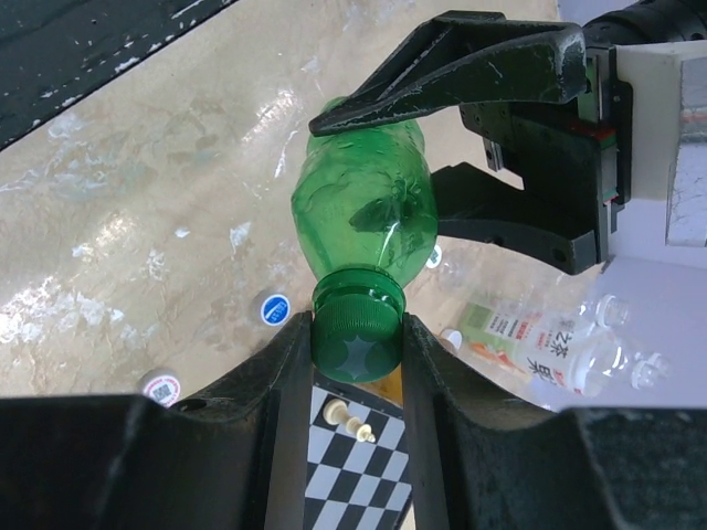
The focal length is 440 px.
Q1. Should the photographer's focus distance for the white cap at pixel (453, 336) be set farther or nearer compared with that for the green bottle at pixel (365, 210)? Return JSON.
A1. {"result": "farther"}

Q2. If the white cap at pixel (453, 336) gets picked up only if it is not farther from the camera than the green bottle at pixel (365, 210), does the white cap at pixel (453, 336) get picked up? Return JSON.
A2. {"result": "no"}

